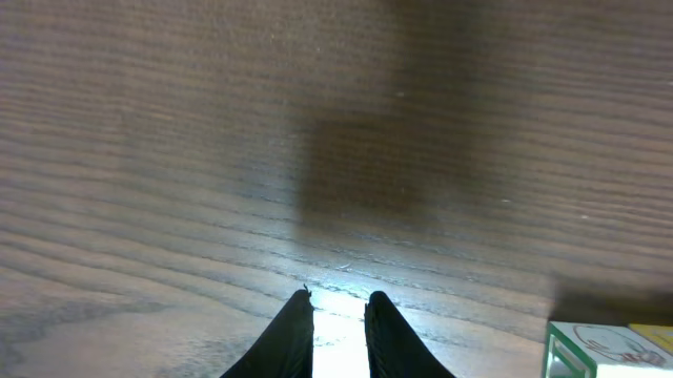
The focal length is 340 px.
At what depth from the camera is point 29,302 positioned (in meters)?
0.149

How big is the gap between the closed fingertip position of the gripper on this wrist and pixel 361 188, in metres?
0.055

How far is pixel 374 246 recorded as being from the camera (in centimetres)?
13.8

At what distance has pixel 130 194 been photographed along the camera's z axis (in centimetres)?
14.2

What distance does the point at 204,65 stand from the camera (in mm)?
135

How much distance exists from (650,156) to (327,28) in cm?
13.3

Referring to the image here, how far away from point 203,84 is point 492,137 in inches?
4.56

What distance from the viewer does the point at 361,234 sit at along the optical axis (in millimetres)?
138

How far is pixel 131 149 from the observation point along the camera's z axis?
0.460 feet

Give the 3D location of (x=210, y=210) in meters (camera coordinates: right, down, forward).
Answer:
(-0.052, 0.008, 0.141)

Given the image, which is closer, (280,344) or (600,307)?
(280,344)

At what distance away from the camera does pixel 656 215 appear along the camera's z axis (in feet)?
0.429

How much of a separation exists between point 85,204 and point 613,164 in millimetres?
214

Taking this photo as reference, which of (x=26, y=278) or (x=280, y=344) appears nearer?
(x=280, y=344)

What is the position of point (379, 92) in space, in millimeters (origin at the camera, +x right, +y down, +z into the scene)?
(16, -38, 133)

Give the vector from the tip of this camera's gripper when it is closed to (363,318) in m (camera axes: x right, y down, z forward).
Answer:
(0.012, 0.020, 0.046)

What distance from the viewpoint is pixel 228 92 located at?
13.6cm

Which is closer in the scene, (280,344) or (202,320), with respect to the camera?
(280,344)

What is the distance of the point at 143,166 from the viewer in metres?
0.141

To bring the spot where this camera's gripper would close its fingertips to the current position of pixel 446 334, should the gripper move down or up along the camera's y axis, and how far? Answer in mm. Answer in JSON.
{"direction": "down", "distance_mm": 26}

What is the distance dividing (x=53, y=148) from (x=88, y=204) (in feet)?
0.090

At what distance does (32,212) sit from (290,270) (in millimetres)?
115

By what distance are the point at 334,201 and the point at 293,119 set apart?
3.6cm

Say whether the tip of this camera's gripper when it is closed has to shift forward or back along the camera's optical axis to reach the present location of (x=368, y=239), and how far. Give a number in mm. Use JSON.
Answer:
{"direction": "forward", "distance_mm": 43}

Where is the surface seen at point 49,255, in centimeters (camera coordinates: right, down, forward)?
(-12.5, 2.8, 14.7)
